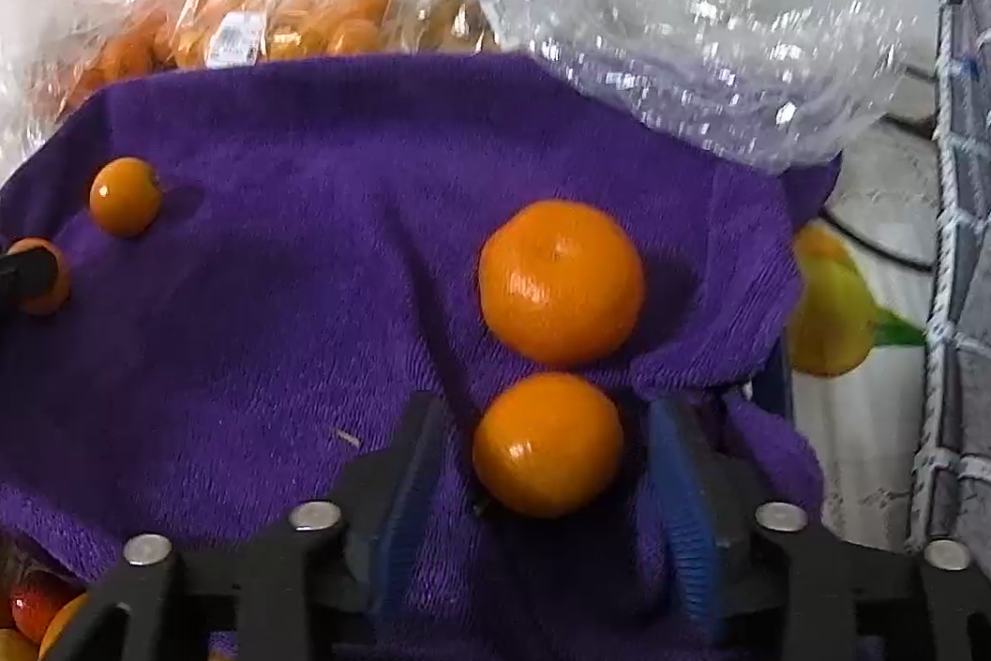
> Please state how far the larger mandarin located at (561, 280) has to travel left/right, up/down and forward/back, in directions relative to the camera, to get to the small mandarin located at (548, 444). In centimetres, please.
left 0.3 / down 3.3 / back 2.2
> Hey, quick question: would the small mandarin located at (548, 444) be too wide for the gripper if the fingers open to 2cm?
yes
